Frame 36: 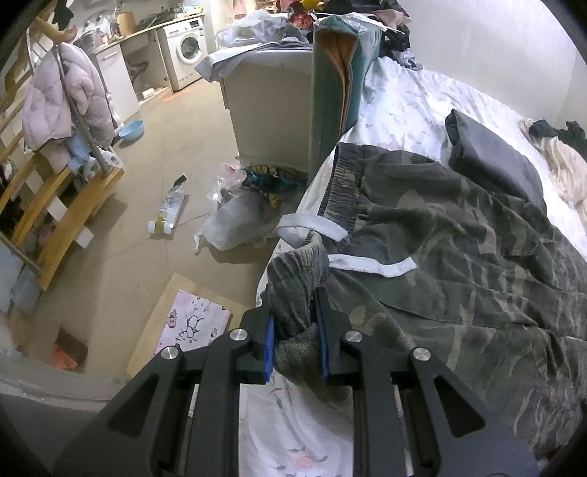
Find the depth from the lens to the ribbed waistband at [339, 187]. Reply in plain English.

The camera is 27.6 centimetres from the ribbed waistband at [339, 187].

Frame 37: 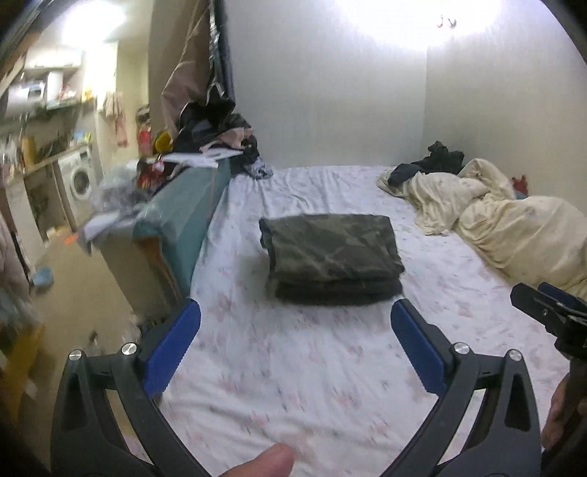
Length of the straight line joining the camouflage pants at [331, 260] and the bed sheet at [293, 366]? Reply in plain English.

Around 22.5 centimetres, point to point.

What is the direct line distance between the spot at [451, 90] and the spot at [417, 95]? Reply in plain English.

Estimated: 33.8 centimetres.

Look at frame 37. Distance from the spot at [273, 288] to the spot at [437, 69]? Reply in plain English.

Around 186.8 centimetres.

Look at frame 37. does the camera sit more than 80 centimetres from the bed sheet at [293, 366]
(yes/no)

No.

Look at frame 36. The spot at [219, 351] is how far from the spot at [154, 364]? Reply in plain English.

Close to 2.4 centimetres.

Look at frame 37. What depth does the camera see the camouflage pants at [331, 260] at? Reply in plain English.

Roughly 45.8 centimetres.

